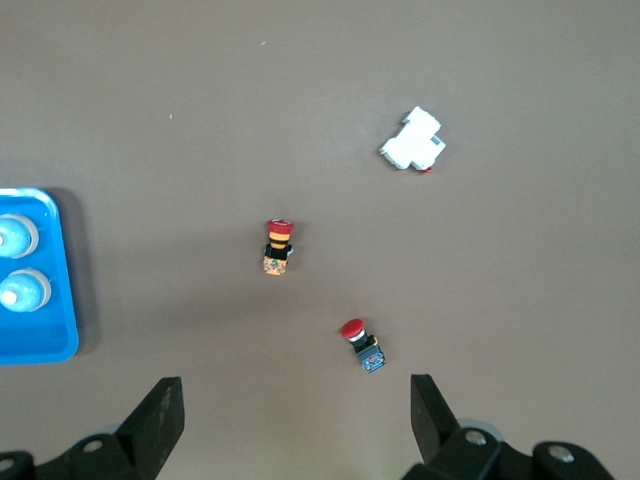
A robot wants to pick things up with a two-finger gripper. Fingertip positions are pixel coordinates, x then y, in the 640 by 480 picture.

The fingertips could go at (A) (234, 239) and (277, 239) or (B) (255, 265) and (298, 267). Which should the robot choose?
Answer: B

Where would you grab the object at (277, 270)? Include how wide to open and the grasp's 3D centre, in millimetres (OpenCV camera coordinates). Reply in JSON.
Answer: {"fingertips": [[260, 243], [299, 249]], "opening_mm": 58, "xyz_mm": [-63, 7, 578]}

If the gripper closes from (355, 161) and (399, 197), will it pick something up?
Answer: No

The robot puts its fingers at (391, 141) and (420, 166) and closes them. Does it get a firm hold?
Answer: No

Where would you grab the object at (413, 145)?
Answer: [[392, 127], [436, 164]]

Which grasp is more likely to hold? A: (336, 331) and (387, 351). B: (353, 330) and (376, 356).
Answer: A

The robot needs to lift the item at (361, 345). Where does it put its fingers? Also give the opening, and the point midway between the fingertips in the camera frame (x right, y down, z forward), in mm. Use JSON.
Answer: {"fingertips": [[348, 351], [379, 331]], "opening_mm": 59, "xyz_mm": [66, 157, 606]}

